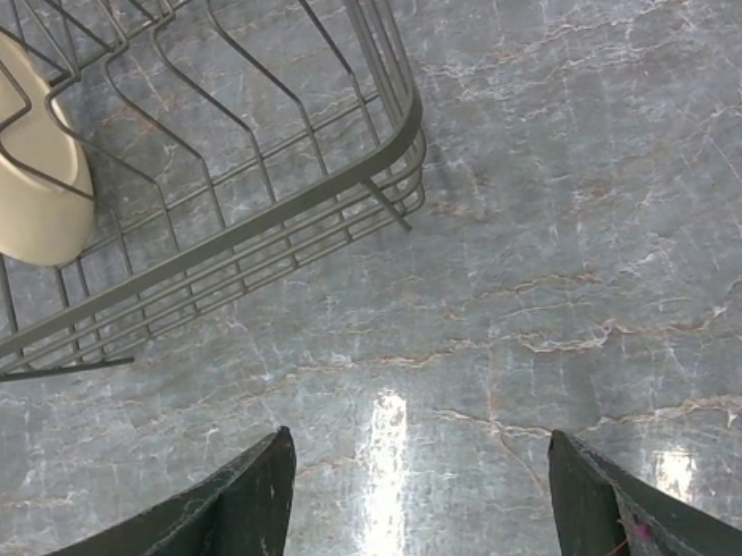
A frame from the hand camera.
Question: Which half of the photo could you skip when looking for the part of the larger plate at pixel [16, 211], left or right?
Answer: Right.

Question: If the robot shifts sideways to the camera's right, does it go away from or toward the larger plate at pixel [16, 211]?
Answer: Away from.

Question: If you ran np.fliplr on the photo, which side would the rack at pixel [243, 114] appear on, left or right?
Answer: Right.

